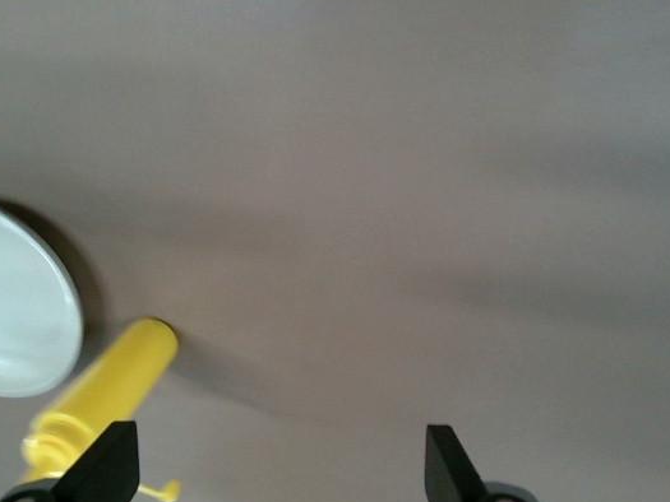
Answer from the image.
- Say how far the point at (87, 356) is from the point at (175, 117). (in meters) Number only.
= 0.249
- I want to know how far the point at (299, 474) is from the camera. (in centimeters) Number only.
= 47.7
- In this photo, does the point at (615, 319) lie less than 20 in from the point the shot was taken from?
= yes
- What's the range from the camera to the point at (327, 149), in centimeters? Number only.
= 35.7
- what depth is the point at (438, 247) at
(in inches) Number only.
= 14.7
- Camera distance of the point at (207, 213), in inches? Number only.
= 15.2
